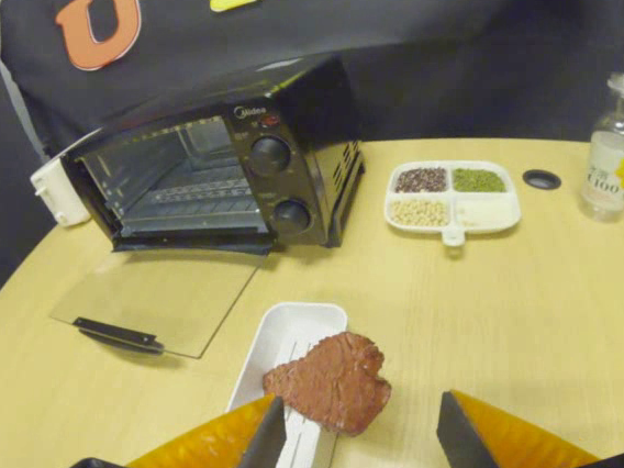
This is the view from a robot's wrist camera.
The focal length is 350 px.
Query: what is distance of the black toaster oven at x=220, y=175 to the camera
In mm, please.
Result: 520 mm
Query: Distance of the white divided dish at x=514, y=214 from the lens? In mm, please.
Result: 344 mm
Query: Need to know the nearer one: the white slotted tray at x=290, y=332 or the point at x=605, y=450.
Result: the point at x=605, y=450
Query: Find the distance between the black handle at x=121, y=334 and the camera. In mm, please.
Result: 296 mm
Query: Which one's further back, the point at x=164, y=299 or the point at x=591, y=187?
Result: the point at x=164, y=299
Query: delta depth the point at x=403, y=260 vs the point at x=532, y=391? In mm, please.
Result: 157 mm
